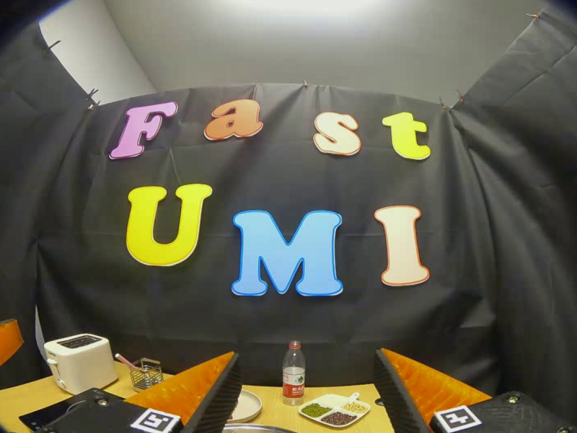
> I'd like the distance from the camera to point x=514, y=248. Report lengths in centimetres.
58.7 centimetres
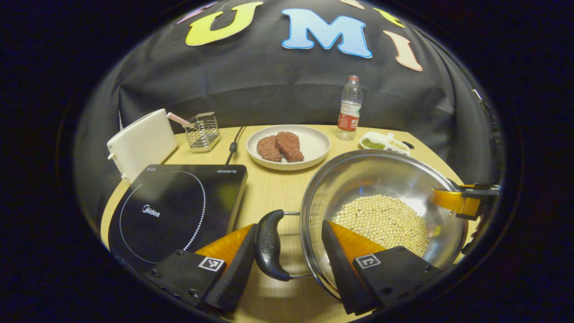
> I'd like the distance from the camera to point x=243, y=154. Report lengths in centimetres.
36.3 centimetres
